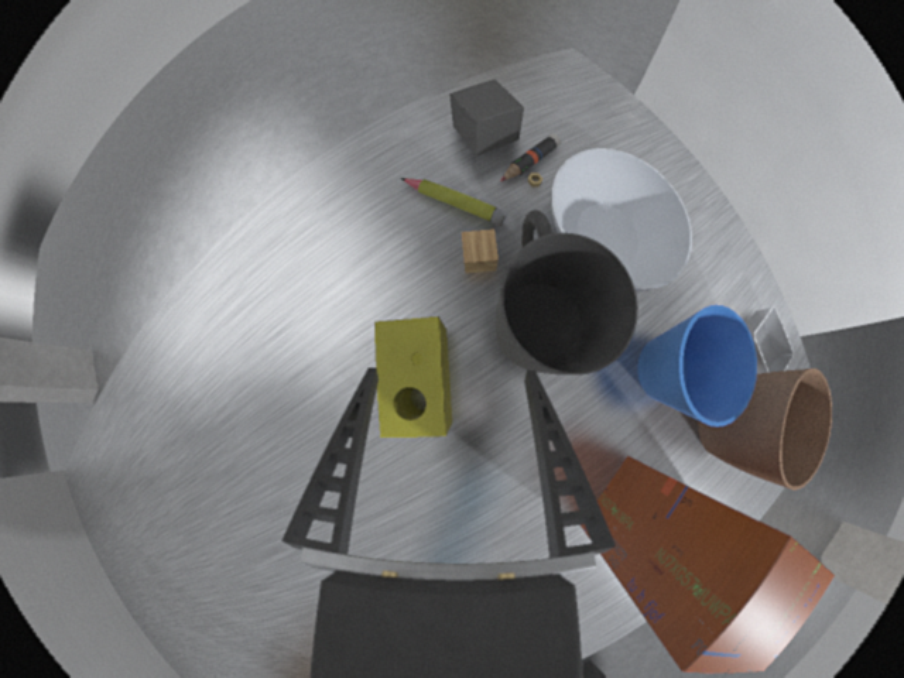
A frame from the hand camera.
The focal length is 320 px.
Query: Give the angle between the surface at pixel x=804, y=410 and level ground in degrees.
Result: 89
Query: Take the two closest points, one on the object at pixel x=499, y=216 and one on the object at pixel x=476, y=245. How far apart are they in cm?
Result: 1.5
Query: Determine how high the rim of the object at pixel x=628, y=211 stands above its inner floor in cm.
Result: 4.6
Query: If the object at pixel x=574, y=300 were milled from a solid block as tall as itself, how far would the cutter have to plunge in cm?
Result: 9.4
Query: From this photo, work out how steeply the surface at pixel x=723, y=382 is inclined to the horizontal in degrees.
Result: 81
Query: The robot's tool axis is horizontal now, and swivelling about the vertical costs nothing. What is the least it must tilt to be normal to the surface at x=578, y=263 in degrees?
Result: 1
